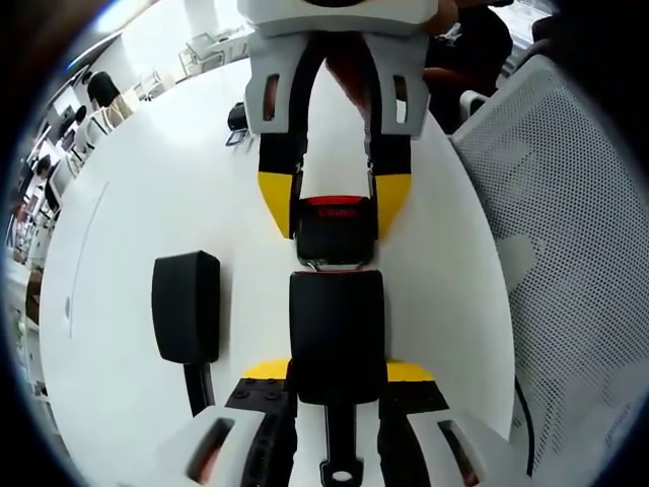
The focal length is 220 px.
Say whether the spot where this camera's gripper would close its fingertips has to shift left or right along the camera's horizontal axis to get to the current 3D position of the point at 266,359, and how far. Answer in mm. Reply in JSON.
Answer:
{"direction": "left", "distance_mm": 46}

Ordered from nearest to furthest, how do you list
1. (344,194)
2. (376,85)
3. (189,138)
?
(376,85) < (344,194) < (189,138)

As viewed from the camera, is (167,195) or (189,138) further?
(189,138)

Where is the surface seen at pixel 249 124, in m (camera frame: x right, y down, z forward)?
(-0.047, -0.074, 0.097)

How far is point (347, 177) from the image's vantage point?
0.557 ft

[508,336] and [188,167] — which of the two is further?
[188,167]

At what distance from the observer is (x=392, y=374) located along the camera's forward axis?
8.1 centimetres

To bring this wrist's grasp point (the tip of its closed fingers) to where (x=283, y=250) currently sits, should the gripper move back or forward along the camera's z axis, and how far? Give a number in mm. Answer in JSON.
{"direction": "forward", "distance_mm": 30}

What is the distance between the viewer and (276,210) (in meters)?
0.127

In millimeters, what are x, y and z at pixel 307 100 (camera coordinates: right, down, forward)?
(-16, -91, 102)

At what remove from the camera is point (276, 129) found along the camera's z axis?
0.100 metres

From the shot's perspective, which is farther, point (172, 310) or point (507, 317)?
point (507, 317)

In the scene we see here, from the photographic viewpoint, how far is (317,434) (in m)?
0.101

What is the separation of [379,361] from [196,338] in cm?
10.4

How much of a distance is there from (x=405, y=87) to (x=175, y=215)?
20.7 cm

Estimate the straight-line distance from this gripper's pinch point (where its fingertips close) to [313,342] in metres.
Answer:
0.028

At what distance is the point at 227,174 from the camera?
6.88 inches

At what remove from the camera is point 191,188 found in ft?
0.560

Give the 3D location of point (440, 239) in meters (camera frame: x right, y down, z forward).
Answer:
(0.080, -0.013, 0.149)

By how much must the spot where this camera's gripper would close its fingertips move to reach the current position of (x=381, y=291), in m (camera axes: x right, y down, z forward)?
(0.020, -0.041, -0.009)

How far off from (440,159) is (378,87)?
0.130m

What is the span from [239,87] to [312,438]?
1.520ft

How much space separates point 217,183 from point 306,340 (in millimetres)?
162

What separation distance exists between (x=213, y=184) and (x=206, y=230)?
0.051 meters

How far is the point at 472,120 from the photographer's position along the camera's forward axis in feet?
0.565

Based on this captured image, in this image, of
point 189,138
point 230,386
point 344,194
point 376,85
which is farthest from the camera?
point 189,138

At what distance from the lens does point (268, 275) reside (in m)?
0.139
